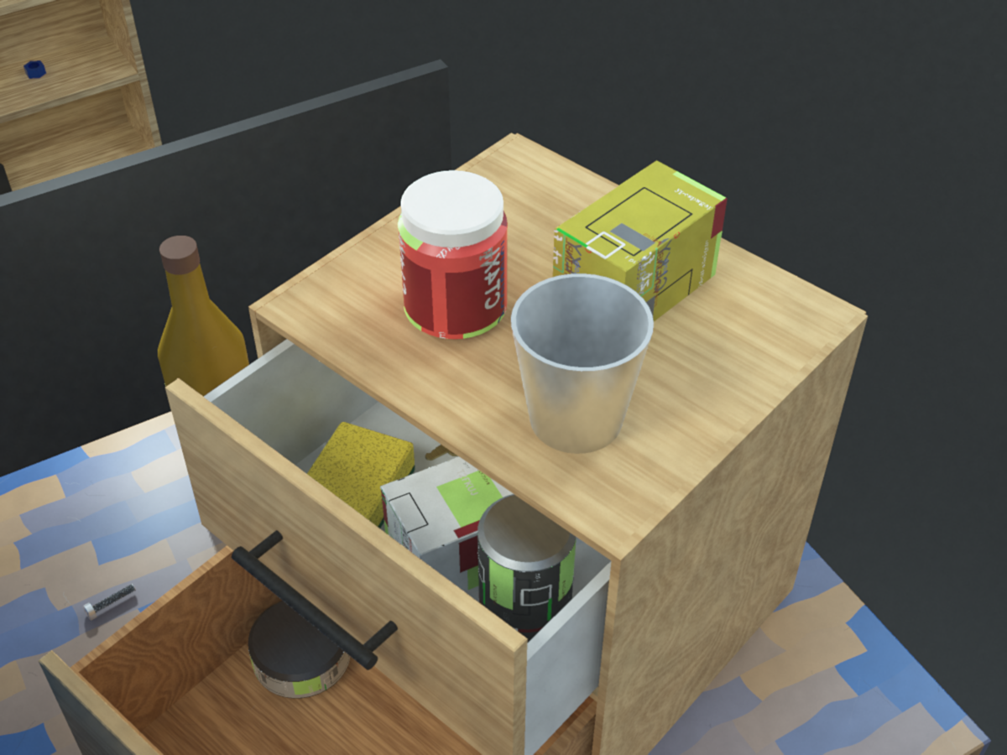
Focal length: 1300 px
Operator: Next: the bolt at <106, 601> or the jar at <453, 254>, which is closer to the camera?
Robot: The jar
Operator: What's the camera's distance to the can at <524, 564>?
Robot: 84.5 centimeters
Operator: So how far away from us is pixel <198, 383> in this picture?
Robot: 112.6 centimeters
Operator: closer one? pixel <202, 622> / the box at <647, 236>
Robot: The box at <647, 236>
